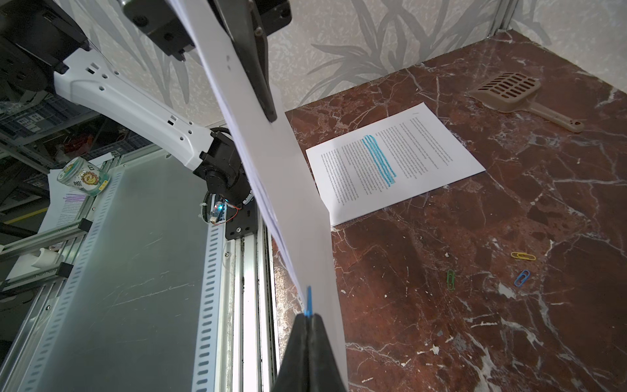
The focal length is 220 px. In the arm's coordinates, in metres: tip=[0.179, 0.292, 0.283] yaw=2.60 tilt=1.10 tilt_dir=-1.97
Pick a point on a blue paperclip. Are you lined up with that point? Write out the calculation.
Blue paperclip: at (309, 300)
Going straight down, the gripper lands at: (356, 353)
Error right in the image ~ -0.001 m
Error up in the image ~ 0.009 m
Image right, in the arm's axes = (cos(yaw), sin(yaw)) = (cos(2.60), sin(2.60)) = (-0.857, 0.516)
Image up, in the arm's axes = (-sin(yaw), cos(yaw)) = (-0.516, -0.857)
Move = error right * image right + error up * image up = -0.001 * (-0.857, 0.516) + 0.009 * (-0.516, -0.857) = (-0.004, -0.008) m
Goal = tip + move = (0.179, 0.292) + (-0.004, -0.008) = (0.175, 0.284) m
Length of the move = sqrt((-0.004)**2 + (-0.008)**2) = 0.009 m
Lined up (within 0.02 m)? 0.009 < 0.02, so yes
